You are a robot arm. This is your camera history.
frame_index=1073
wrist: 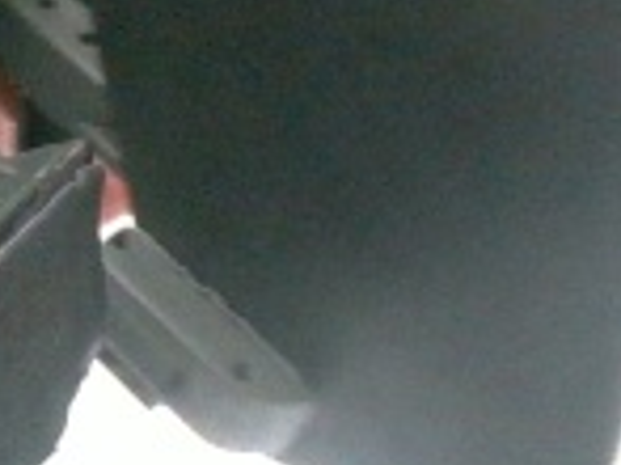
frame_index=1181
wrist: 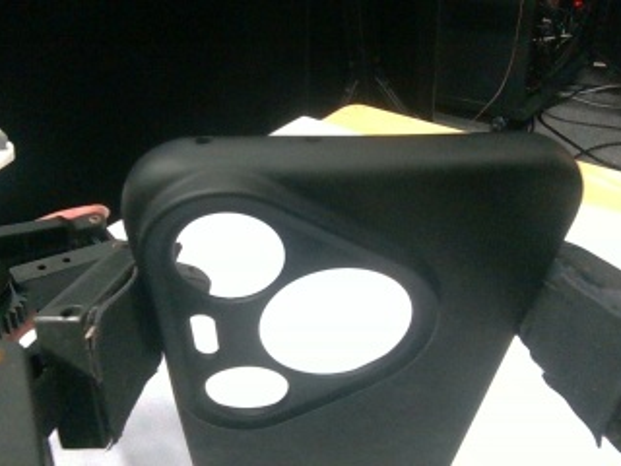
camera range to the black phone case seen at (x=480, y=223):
0.07m
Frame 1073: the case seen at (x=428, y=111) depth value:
0.08m
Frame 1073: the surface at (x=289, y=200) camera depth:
0.10m
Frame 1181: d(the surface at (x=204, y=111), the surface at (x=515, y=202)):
1.18m
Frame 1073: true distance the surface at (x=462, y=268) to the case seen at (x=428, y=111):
0.02m
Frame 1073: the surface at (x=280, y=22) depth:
0.09m
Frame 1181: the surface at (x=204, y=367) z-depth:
0.09m
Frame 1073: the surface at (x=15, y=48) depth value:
0.17m
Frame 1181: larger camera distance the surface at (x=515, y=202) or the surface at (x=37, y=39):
the surface at (x=37, y=39)
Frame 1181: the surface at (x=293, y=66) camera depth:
1.38m
